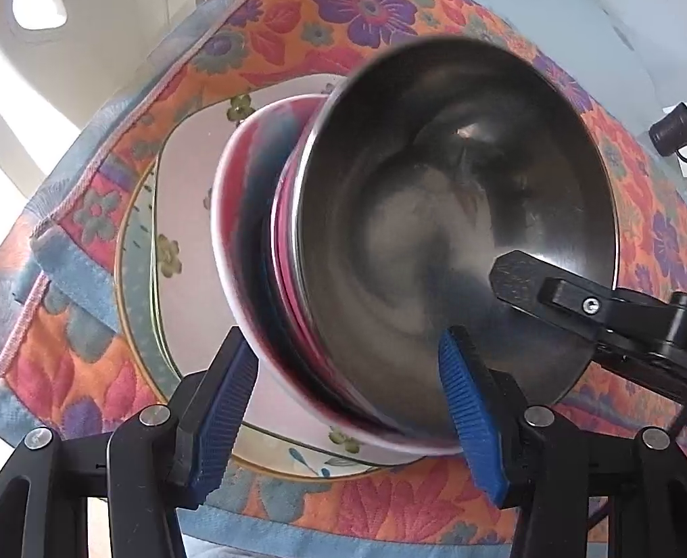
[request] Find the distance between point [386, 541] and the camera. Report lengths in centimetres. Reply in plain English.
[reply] From where the picture was taken, point [386, 541] is about 20.1 cm away.
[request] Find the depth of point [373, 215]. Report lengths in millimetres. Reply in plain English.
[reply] Point [373, 215] has a depth from the camera of 137 mm.
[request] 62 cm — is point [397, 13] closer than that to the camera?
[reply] Yes.
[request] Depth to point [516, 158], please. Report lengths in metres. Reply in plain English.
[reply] Point [516, 158] lies at roughly 0.139 m from the camera.
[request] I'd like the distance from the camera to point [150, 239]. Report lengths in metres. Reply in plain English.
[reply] Point [150, 239] has a depth from the camera of 0.154 m.
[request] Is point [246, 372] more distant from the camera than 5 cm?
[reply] Yes.
